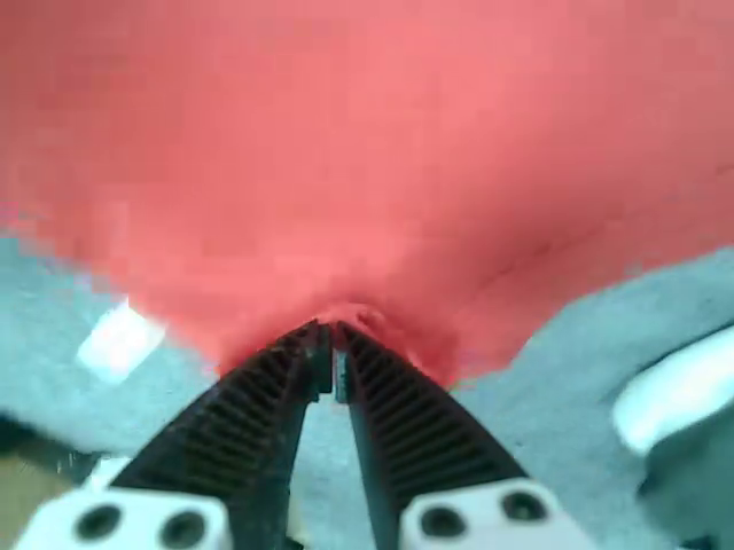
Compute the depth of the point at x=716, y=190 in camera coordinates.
About 13.4 centimeters.
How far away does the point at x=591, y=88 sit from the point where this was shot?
About 12.2 centimeters.
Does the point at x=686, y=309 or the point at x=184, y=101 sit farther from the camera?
The point at x=686, y=309.
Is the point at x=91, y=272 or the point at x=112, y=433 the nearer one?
The point at x=91, y=272.
